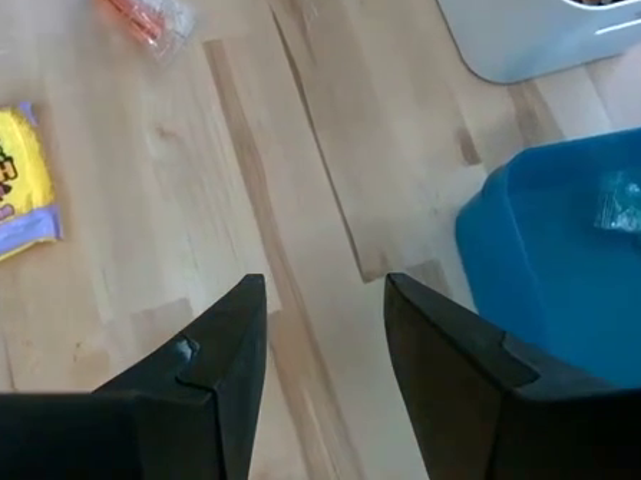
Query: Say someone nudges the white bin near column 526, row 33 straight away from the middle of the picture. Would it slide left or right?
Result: Right
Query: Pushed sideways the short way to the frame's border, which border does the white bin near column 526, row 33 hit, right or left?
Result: Right
